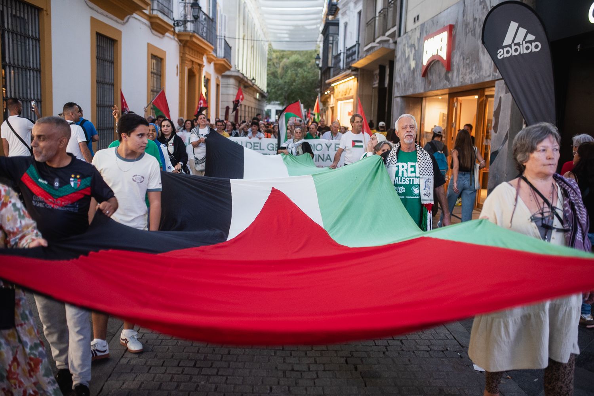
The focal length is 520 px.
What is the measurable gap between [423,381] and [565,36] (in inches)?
260

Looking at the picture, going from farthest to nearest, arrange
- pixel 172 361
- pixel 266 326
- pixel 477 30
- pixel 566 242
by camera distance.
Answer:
pixel 477 30 → pixel 172 361 → pixel 566 242 → pixel 266 326

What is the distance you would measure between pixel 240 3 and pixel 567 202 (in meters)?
36.0

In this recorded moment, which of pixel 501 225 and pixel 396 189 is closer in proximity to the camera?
pixel 501 225

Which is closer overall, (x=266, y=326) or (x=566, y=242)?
(x=266, y=326)

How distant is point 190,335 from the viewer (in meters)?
2.69

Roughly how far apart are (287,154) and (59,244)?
590 cm

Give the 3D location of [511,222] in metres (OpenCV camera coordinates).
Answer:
(1.38, 0.16, 3.38)

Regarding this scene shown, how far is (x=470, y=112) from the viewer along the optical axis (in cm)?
1300

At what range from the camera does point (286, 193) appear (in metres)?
5.51

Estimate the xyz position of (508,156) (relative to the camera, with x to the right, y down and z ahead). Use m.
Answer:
(3.94, -0.77, 9.77)

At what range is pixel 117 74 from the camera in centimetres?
1366

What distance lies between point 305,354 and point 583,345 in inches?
104

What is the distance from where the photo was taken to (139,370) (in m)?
4.19

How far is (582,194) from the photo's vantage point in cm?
546

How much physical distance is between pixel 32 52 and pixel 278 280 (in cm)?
837

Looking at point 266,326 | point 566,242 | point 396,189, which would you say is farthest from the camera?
point 396,189

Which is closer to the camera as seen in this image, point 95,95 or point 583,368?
point 583,368

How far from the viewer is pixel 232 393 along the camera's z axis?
3.87 meters

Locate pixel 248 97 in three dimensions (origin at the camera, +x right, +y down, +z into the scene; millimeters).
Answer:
(-4304, -8889, 46562)

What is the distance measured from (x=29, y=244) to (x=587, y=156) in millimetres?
5236

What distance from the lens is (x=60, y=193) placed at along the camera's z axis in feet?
11.6

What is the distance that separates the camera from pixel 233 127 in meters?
17.9
